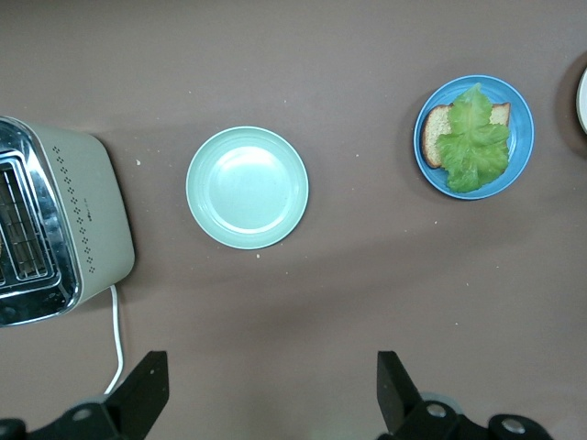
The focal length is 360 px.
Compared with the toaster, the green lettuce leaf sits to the right in the photo.
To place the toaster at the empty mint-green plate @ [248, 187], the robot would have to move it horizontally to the right in the image.
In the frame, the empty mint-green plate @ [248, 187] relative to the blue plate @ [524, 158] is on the left.
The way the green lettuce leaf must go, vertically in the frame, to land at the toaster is down.
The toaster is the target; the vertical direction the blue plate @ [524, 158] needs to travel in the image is down.
